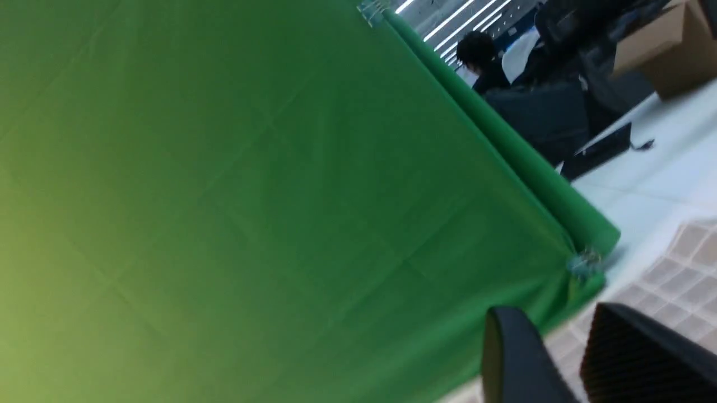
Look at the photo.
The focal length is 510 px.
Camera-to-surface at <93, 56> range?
roughly 60.2 centimeters
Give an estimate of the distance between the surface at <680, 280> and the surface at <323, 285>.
roughly 41.2 centimeters
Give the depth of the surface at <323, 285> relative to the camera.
roughly 67.2 centimeters
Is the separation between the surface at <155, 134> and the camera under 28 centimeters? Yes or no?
no
